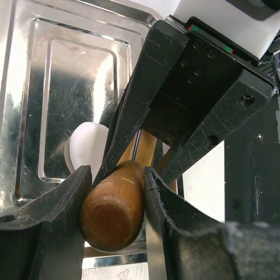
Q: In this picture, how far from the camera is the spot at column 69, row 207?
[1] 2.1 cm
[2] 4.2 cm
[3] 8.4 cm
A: 3
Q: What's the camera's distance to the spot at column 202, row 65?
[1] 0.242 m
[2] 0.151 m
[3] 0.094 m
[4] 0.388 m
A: 2
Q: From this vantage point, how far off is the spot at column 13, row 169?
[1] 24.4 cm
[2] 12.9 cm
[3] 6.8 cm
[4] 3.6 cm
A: 1
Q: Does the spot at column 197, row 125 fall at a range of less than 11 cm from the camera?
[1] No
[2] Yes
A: 1
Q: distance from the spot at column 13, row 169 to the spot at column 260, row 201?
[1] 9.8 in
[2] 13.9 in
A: 2
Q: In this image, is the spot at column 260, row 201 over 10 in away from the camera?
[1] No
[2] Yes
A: 2
